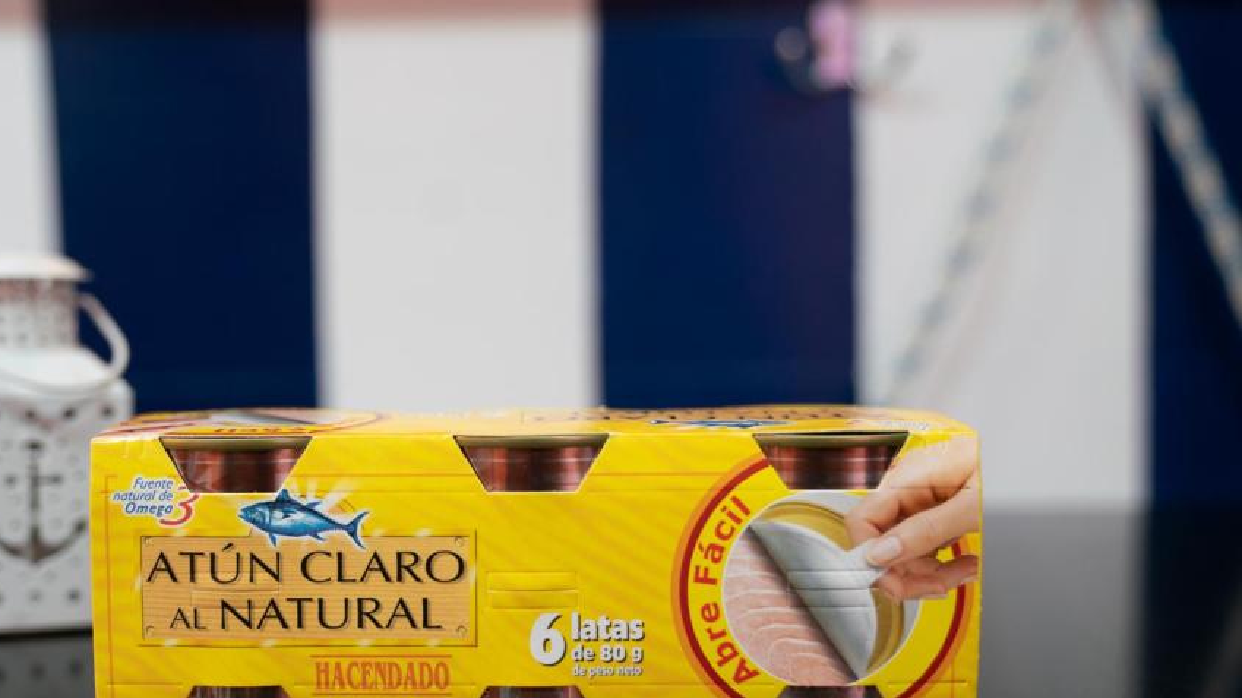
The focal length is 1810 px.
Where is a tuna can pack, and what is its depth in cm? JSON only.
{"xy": [540, 575], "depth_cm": 41.3}
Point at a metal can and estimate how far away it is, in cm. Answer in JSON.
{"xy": [533, 461], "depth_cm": 41.2}
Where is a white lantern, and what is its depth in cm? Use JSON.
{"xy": [18, 454], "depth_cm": 50.5}
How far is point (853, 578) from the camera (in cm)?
40.8
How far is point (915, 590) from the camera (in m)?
0.408
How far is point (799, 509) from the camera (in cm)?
40.8
